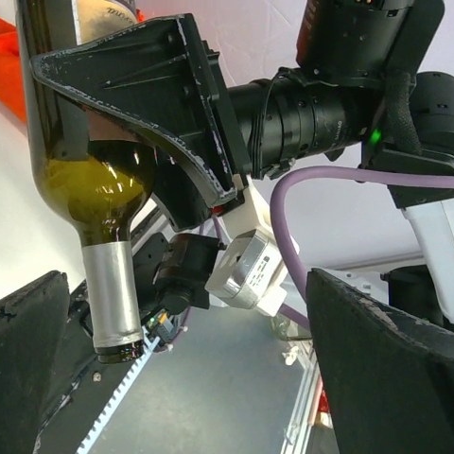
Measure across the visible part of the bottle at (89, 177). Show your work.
Actual span ≈ 6.8 cm
Edge pixels: (36, 185), (155, 169)
Span in pixels = √((155 - 36)² + (185 - 169)²) = 120 px
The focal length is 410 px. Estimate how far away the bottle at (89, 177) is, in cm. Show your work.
Depth = focal length × actual span / span in pixels = 410 × 6.8 / 120 = 23.2 cm
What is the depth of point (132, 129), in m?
0.215
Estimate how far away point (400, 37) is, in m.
0.225
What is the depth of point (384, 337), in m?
0.089
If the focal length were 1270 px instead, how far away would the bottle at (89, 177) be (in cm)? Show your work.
Depth = focal length × actual span / span in pixels = 1270 × 6.8 / 120 = 72.0 cm
